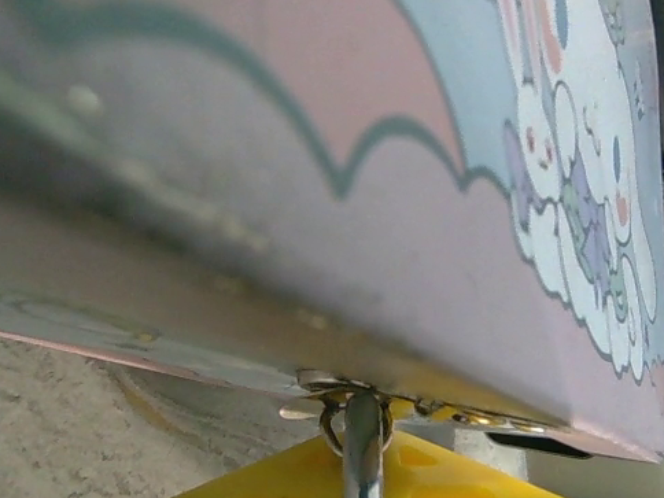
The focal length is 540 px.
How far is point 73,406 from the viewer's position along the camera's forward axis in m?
0.095

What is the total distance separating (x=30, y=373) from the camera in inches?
3.52

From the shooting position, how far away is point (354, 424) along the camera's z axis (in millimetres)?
60

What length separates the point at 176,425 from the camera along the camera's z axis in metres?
0.111

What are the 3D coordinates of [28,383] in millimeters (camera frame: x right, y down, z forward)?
(-50, 22, 89)

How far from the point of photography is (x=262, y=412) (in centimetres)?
13.1

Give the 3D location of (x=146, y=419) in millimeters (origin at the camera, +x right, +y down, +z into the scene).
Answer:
(-36, 33, 106)

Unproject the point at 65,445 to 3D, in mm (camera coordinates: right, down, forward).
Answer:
(-46, 34, 93)

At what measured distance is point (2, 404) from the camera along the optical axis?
8.6 cm

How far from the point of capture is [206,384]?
0.386 feet

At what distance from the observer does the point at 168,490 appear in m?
0.109

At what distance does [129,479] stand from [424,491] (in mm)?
62

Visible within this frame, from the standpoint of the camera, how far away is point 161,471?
108mm
